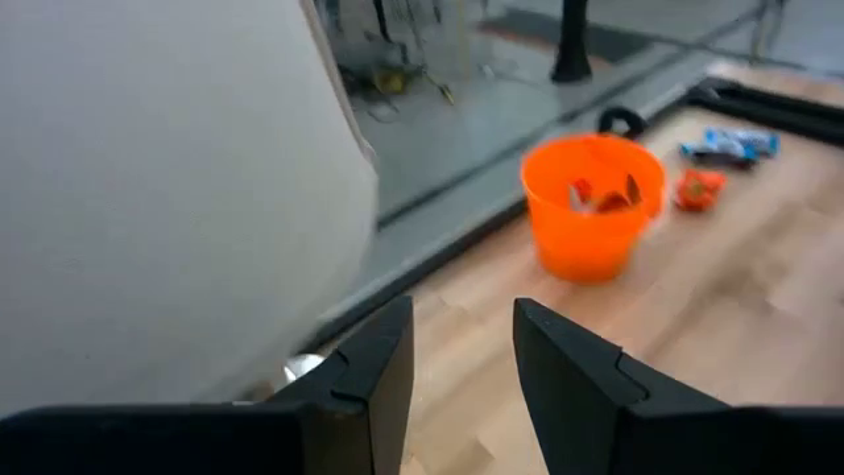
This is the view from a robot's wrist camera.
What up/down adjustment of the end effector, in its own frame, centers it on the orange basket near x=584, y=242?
Go 0.09 m down.

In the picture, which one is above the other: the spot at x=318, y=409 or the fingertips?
In the picture, the fingertips are above the spot at x=318, y=409.

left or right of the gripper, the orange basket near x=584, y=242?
Right, no doubt.

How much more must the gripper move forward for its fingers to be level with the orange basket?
0.32 m from the fingertips.

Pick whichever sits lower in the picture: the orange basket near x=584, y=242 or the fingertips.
In the picture, the fingertips appear lower than the orange basket near x=584, y=242.

